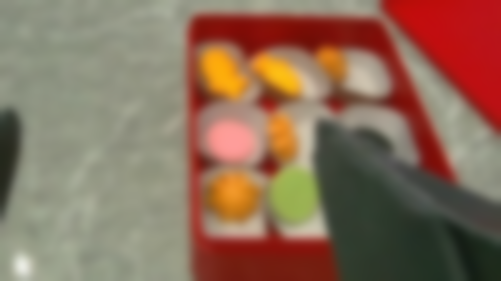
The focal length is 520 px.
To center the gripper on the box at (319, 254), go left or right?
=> right
